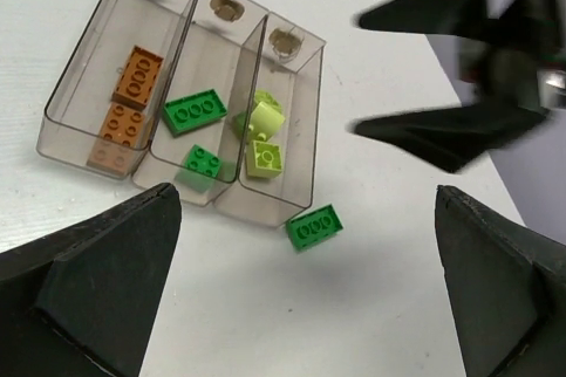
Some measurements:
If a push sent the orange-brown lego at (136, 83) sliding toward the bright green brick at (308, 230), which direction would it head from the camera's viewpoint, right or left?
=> right
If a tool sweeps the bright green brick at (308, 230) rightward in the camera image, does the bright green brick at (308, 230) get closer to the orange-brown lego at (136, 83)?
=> no
